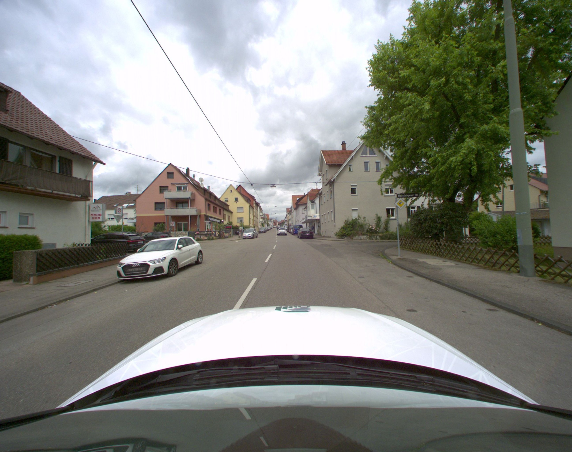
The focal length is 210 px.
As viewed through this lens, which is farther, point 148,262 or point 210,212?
point 210,212

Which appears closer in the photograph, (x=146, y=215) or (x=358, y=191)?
(x=358, y=191)

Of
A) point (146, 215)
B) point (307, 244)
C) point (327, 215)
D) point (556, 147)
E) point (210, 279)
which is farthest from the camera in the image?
point (146, 215)

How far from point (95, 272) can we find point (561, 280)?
1556 cm

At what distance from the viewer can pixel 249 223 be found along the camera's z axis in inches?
2350

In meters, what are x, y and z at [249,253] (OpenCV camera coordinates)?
(-2.56, 1.77, 13.47)

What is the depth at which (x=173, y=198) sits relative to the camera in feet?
114

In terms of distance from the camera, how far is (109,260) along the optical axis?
10503 millimetres

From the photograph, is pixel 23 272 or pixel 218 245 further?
pixel 218 245

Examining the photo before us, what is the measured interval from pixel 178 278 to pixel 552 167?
17082mm

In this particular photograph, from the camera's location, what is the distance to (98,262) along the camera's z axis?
32.3 ft

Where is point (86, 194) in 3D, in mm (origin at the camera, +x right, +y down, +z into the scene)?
(-11482, -1686, 12054)

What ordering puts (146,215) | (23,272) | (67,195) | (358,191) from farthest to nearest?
(146,215)
(358,191)
(67,195)
(23,272)

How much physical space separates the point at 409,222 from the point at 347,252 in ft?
12.3

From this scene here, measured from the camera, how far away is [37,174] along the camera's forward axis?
32.6 ft

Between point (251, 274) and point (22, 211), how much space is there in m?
11.8

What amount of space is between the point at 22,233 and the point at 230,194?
166 ft

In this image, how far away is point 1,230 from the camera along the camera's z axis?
30.5ft

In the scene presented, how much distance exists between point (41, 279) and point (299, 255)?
392 inches

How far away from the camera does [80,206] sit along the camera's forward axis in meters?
12.7

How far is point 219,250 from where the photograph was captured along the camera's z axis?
57.0ft

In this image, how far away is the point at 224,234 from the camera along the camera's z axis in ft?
109

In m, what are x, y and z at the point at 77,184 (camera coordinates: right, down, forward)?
(-11.56, -2.13, 11.63)
